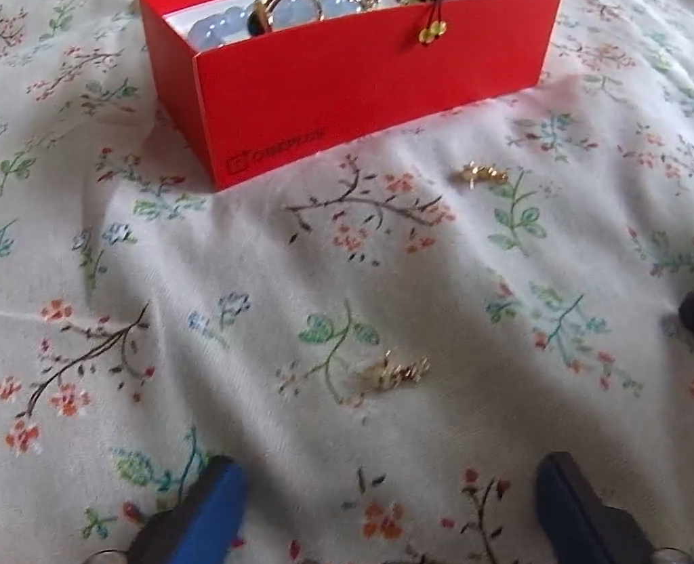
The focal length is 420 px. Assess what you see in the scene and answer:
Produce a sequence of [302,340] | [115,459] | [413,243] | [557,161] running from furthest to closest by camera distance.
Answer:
[557,161], [413,243], [302,340], [115,459]

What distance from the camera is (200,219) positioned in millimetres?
169

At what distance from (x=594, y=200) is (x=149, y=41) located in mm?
206

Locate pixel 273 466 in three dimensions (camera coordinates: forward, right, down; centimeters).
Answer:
(11.6, -1.9, 4.5)

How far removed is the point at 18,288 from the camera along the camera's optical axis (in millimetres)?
145

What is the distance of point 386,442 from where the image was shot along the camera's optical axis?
0.121 m

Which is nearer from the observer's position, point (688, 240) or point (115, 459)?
point (115, 459)

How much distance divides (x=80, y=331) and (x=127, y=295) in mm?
19

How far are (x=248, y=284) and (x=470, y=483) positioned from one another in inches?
3.46

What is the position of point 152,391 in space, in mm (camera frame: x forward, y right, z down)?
(126, -54, 29)

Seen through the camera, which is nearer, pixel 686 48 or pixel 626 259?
pixel 626 259

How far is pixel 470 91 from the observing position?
0.718ft

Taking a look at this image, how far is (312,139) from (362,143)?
0.020 meters

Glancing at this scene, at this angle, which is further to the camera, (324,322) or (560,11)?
(560,11)

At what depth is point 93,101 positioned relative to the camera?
8.49 inches

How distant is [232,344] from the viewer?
0.453ft

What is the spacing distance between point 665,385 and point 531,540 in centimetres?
6.9

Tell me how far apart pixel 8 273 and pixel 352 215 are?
127 millimetres

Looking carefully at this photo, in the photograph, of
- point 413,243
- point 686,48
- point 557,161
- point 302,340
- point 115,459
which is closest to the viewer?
point 115,459

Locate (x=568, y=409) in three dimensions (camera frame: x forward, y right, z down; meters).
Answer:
(0.122, 0.060, 0.034)

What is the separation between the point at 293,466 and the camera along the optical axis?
117 mm

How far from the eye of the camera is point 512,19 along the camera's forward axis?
0.648 ft

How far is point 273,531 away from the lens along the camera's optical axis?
0.346 feet
